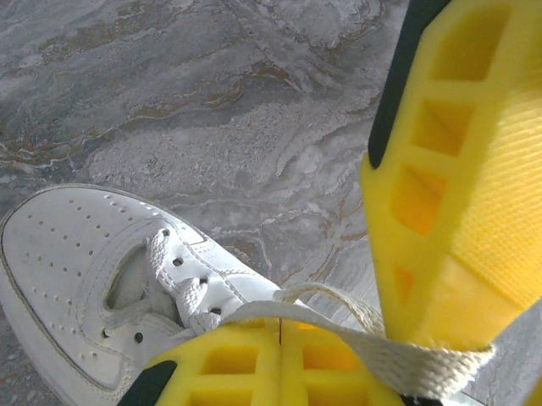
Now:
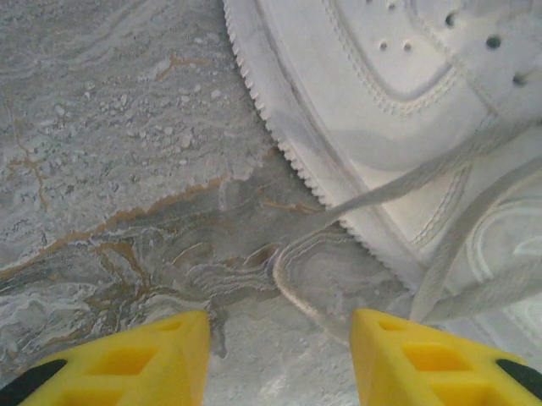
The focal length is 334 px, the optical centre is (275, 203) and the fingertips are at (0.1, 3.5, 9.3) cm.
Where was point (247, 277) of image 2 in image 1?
out of view
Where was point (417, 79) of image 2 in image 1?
[112, 374]
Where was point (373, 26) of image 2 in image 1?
[71, 346]
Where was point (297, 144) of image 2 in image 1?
out of view
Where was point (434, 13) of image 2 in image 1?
[93, 333]
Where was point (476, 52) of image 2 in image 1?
[131, 347]
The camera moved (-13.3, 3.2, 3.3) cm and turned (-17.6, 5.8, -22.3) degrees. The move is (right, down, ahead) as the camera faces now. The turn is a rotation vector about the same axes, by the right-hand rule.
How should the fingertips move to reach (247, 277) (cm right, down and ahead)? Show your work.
Same point in image 1: out of view, so can't triangulate
Depth by eye ≈ 13.6 cm
Right of the camera = (x - centre x) * depth / focal length = (247 - 275) * 13.6 / 334 = -1.1 cm
Down from the camera = (y - centre y) * depth / focal length = (277 - 203) * 13.6 / 334 = 3.0 cm
From the fingertips = (right, down, depth) - fingertips = (-1.1, 3.0, 13.6) - (0.1, 3.5, 9.3) = (-1.2, -0.5, 4.3) cm
Is that point where the fingertips would close? no
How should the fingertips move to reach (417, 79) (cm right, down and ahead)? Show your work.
Same point in image 1: (112, 374)
Lens distortion: small
Without the rotation = (112, 374) rotated by (17.6, -5.8, 22.3) degrees = (49, 191)
Shift in x = 49 - 417 = -368 px
Pixels from centre = 49 - 275 = -226 px
Depth = (focal length * move right - pixels from centre * move ahead) / shift = (334 * (-13.3) - (-226) * 3.3) / (-368) = (-4442.2 - (-745.8)) / (-368) = -3696.4 / (-368) = 10.0 cm
Right of the camera = (x - centre x) * depth / focal length = (417 - 275) * 10.0 / 334 = 4.3 cm
Down from the camera = (y - centre y) * depth / focal length = (79 - 203) * 10.0 / 334 = -3.7 cm
From the fingertips = (right, down, depth) - fingertips = (4.3, -3.7, 10.0) - (0.1, 3.5, 9.3) = (4.2, -7.2, 0.7) cm
Is that point where the fingertips would close? no
